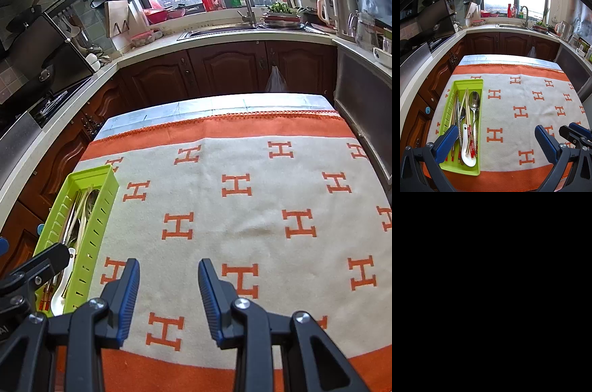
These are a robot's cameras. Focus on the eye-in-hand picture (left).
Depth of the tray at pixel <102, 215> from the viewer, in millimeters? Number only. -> 314
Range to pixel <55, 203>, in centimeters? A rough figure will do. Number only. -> 33
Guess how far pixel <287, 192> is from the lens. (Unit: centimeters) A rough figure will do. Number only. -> 29
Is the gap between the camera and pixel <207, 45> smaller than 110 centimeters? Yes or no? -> Yes.
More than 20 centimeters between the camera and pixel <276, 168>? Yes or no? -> Yes.
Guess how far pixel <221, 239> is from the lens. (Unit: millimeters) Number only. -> 271
